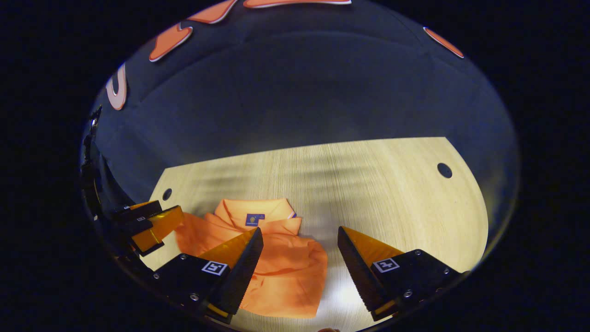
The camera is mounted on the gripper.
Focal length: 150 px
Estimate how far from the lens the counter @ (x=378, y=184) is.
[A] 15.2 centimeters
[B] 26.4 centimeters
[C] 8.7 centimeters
[B]
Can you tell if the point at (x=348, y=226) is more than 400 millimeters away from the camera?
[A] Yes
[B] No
[B]
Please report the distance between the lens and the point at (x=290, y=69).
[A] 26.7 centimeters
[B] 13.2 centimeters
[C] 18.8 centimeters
[C]
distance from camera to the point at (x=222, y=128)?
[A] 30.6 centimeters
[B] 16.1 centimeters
[A]
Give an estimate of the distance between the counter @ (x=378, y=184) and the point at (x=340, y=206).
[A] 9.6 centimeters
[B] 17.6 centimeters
[A]
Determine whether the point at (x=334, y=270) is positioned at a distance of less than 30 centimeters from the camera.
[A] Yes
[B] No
[A]
